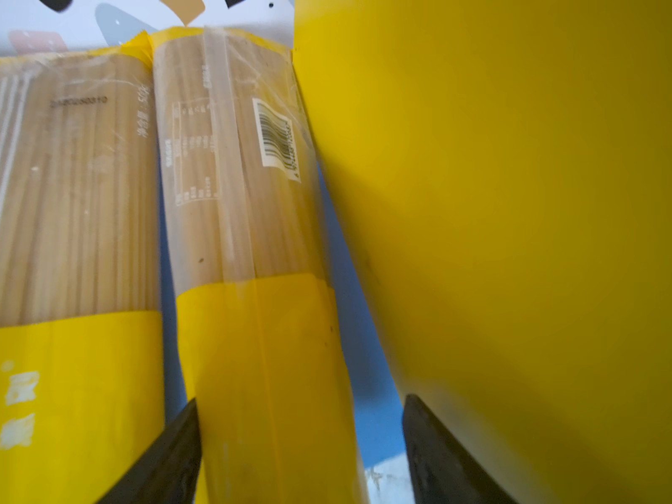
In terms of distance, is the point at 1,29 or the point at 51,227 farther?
the point at 1,29

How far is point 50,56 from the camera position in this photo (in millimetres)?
131

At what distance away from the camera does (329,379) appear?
9.9cm

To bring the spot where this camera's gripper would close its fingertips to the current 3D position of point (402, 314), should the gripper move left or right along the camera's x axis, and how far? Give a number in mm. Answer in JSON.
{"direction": "right", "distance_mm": 36}

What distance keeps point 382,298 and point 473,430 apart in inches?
1.97

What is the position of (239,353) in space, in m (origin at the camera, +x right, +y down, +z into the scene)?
(-0.032, 0.031, 0.090)

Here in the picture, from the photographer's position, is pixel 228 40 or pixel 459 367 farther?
pixel 228 40

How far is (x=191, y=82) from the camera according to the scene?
0.130 meters

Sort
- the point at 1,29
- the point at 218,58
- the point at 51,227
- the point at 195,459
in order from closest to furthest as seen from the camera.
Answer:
1. the point at 195,459
2. the point at 51,227
3. the point at 218,58
4. the point at 1,29

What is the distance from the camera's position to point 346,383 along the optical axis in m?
0.106

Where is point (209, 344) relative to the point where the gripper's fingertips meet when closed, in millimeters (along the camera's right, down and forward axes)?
(-31, -21, -3)

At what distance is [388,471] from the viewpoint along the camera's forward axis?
25.1cm

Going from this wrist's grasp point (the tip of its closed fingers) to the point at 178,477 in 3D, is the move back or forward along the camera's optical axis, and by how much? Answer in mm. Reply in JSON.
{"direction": "back", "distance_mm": 24}

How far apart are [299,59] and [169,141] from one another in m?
0.078

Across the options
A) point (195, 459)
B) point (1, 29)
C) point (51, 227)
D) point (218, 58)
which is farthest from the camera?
point (1, 29)

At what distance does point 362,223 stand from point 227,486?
97mm

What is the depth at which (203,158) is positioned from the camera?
117mm

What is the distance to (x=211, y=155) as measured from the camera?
118 mm

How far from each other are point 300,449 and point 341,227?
9.6 centimetres

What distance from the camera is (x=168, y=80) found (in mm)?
130

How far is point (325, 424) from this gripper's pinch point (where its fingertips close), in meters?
0.009

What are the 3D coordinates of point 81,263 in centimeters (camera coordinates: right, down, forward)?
(-10.3, 0.4, 10.3)

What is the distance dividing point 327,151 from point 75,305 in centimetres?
12.3

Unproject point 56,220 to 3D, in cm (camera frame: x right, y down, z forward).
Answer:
(-11.7, -1.2, 10.5)

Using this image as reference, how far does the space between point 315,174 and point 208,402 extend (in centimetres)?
10.4

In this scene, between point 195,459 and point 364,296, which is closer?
point 195,459

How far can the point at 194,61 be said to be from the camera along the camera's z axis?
0.134m
